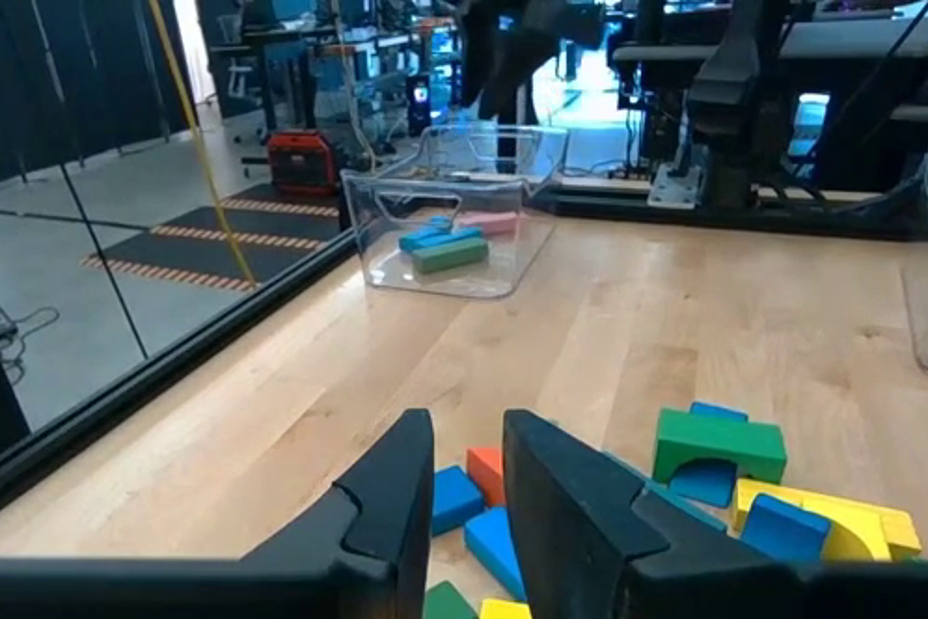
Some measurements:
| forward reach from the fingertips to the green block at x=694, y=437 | 179 mm. |
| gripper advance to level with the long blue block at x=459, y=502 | 161 mm. |
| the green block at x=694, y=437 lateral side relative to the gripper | Right. |
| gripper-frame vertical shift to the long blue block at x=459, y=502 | Down 123 mm. |
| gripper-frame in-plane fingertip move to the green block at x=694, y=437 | Right 137 mm / down 97 mm. |
